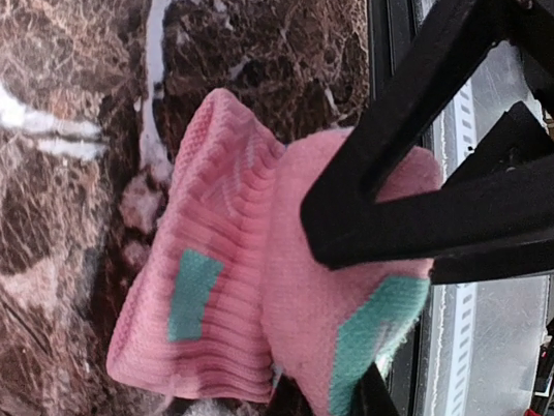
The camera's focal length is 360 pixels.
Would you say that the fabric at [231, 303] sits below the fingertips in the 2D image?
no
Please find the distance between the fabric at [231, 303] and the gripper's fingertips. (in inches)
1.3 inches
